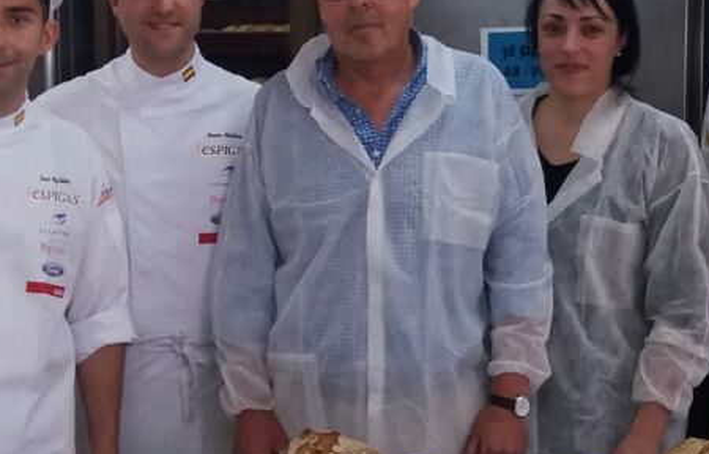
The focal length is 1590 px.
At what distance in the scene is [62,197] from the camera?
2.58 meters

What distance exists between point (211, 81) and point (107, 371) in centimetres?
60

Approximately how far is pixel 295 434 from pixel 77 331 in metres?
0.40

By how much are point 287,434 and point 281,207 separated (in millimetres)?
384

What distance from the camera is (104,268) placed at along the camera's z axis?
2634 millimetres

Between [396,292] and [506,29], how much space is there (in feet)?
3.30

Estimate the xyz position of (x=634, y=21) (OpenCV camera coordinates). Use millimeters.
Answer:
(497, -365, 2860)

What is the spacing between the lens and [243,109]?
2927mm

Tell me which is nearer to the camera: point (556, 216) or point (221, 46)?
point (556, 216)

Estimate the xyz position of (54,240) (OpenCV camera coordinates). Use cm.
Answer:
(-48, 2, 255)

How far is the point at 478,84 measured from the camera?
2686 mm

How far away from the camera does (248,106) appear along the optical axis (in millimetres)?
2936

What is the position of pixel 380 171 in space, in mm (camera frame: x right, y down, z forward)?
(42, -91, 2609)

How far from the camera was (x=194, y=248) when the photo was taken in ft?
9.32

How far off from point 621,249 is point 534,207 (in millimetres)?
242

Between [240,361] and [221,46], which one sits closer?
[240,361]

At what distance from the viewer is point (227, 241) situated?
8.84 feet

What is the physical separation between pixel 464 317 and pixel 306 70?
0.50 meters

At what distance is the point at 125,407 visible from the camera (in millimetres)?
2887

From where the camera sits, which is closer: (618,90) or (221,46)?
(618,90)

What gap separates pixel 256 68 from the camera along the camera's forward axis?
153 inches
